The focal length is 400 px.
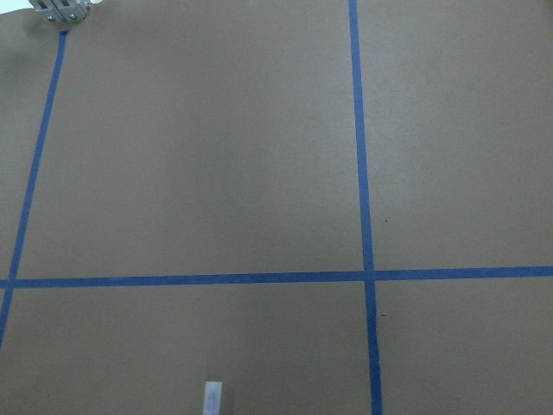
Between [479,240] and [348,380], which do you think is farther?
[479,240]

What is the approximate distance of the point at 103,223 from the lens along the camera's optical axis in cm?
46.2

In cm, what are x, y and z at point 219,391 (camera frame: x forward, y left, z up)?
(38.2, 5.5, -17.8)

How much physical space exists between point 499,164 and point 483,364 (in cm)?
20.6

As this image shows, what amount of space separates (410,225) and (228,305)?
208 mm

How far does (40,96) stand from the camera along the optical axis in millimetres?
535

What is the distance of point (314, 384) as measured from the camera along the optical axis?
0.380 metres

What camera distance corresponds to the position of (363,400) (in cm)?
37.1

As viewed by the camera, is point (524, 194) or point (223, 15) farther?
point (223, 15)

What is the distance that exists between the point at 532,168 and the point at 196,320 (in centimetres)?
38.9

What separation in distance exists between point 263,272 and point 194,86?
258mm

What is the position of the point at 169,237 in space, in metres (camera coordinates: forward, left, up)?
(0.447, 0.120, -0.035)

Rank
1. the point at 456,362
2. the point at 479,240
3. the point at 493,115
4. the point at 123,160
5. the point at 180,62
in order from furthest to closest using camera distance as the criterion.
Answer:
1. the point at 180,62
2. the point at 123,160
3. the point at 493,115
4. the point at 479,240
5. the point at 456,362

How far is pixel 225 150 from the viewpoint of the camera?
474 millimetres

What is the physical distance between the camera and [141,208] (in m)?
0.462

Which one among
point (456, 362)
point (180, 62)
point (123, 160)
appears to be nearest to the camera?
point (456, 362)

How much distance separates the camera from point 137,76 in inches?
20.69

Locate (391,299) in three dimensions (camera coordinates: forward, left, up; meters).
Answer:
(0.397, -0.115, -0.093)

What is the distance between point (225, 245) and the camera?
43.6 cm

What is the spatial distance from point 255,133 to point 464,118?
23.9 cm

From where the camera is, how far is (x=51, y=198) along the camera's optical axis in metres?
0.481

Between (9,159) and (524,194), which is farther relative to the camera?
(9,159)

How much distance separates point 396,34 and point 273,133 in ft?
0.660
